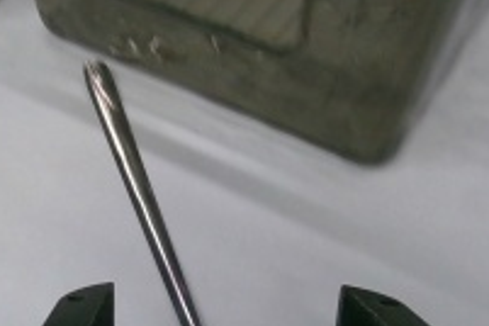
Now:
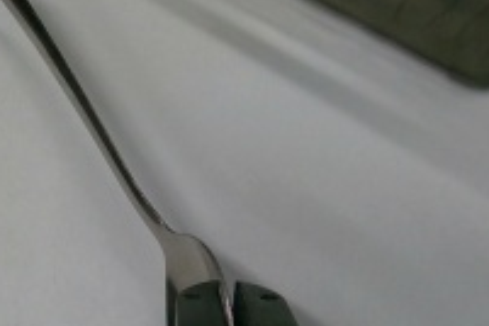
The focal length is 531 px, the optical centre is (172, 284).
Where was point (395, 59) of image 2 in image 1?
[293, 145]
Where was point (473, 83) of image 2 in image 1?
[364, 161]
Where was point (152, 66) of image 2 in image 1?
[70, 174]
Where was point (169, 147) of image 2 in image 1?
[94, 252]
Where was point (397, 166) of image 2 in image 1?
[308, 247]
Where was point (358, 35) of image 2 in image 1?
[258, 125]
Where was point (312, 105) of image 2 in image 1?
[224, 197]
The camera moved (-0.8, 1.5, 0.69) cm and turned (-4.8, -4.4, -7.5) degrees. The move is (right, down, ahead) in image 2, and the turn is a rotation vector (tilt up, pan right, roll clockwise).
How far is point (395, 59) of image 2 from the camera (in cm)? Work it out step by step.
Same point in image 1: (293, 145)
Lens distortion: small
Corrected for the turn = (293, 145) rotated by (4.8, 4.4, 7.5) degrees = (361, 113)
Parallax in y = 113 − 59 = 54 px
Pixels from centre = 113 − 284 = -171 px
Depth = (focal length × move down − pixels from centre × move ahead) ÷ parallax = (531 × 1.5 − (-171) × 0.69) ÷ 54 = (796.5 − (-117.99)) ÷ 54 = 914.49 ÷ 54 = 16.9 cm
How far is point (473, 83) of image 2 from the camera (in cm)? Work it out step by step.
Same point in image 1: (364, 161)
Lens distortion: small
Corrected for the turn = (364, 161) rotated by (4.8, 4.4, 7.5) degrees = (435, 139)
Parallax in y = 139 − 83 = 56 px
Pixels from centre = 139 − 284 = -145 px
Depth = (focal length × move down − pixels from centre × move ahead) ÷ parallax = (531 × 1.5 − (-145) × 0.69) ÷ 56 = (796.5 − (-100.05)) ÷ 56 = 896.55 ÷ 56 = 16.0 cm
